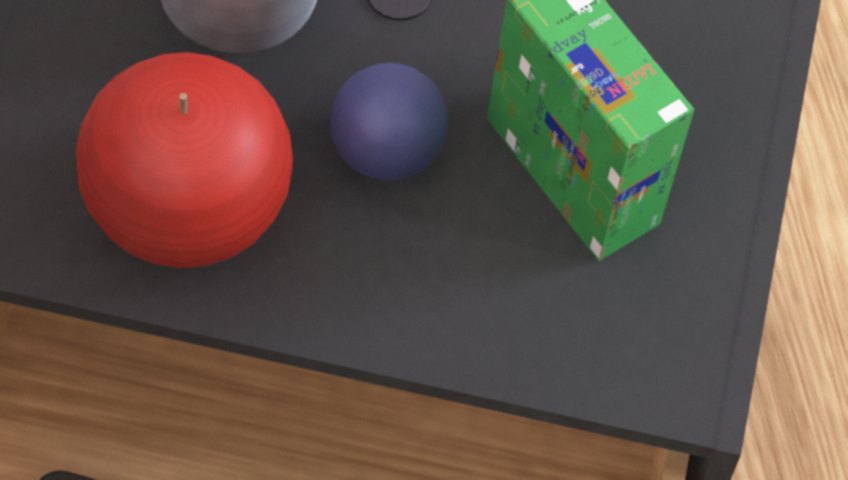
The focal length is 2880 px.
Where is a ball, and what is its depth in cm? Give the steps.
Position in the image: (389, 121)
Opposite edges: (348, 80), (430, 162)
Apparent size = √((430 - 348)² + (162 - 80)²) = 116 px
True size ≈ 4.2 cm
Distance from the camera = focal length × true size / apparent size = 2880 × 4.2 / 116 = 104.3 cm
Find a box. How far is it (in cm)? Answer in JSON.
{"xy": [588, 117], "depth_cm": 98.4}
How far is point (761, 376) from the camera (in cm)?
126.3
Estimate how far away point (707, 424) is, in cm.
101.7
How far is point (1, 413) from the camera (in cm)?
110.9
